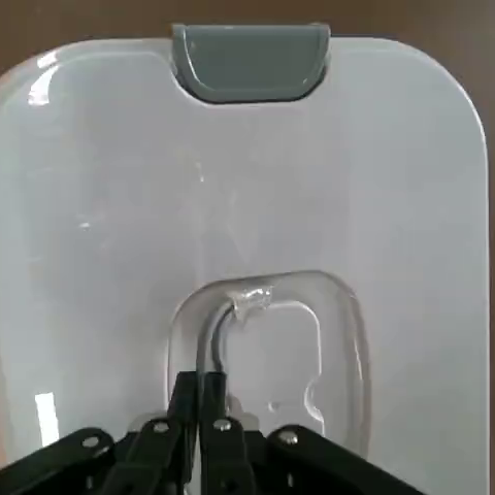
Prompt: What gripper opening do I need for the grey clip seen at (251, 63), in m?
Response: Approx. 0.03 m

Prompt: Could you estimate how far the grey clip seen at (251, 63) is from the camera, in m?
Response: Approx. 0.16 m

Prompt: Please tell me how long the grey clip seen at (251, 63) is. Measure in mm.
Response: Approx. 64 mm

